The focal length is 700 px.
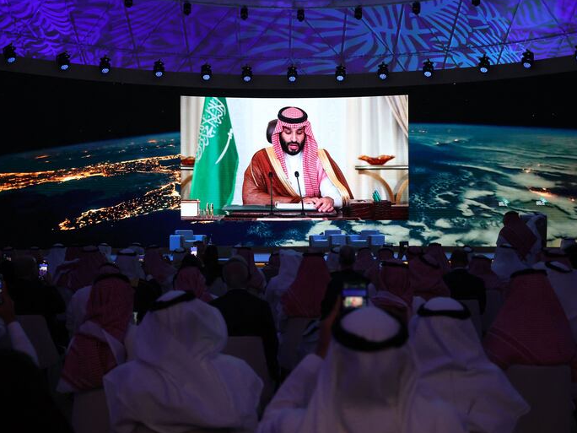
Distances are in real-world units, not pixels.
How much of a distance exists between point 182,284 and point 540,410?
9.47ft

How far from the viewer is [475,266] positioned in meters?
7.04

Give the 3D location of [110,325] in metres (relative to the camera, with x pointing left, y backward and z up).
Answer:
(0.89, -3.49, -0.54)

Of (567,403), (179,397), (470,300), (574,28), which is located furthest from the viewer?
(574,28)

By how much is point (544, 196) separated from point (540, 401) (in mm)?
12908

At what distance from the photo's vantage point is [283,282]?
6.49 m

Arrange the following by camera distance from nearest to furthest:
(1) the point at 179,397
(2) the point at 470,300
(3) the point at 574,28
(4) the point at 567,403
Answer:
(1) the point at 179,397
(4) the point at 567,403
(2) the point at 470,300
(3) the point at 574,28

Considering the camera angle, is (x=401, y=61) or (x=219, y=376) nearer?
(x=219, y=376)

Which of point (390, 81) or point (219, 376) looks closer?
point (219, 376)

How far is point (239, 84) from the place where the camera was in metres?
16.0

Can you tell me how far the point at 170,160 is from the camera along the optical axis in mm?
16335

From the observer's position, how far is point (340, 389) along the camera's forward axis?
66.4 inches

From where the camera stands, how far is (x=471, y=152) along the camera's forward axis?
53.7 feet

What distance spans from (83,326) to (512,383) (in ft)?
7.07

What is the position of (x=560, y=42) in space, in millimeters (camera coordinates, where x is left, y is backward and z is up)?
(-5665, -14487, 3619)

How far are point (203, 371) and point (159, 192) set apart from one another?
13.8 meters

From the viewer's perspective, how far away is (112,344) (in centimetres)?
340

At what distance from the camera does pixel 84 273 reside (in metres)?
6.81

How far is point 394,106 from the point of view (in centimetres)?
1532

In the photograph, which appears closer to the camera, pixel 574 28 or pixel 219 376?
pixel 219 376

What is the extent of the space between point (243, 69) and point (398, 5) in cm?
352

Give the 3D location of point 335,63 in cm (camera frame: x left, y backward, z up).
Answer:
(-108, -1608, 352)

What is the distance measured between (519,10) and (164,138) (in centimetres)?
826
